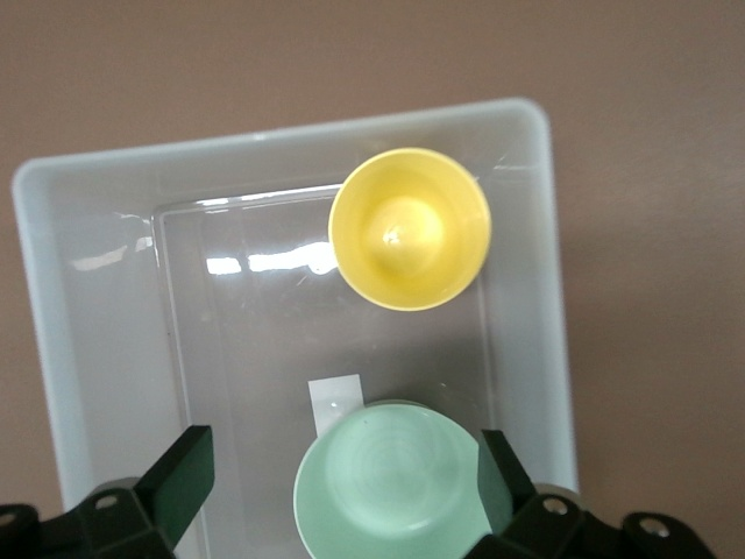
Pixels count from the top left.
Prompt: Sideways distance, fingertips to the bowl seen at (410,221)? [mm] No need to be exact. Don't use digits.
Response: Thirty-two millimetres to the right.

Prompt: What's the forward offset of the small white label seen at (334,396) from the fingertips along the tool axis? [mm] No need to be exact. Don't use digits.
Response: One hundred forty-three millimetres.

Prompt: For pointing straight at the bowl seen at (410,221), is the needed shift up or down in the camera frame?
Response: Up.

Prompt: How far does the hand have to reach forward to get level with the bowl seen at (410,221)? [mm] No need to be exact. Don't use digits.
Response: One hundred forty-one millimetres.

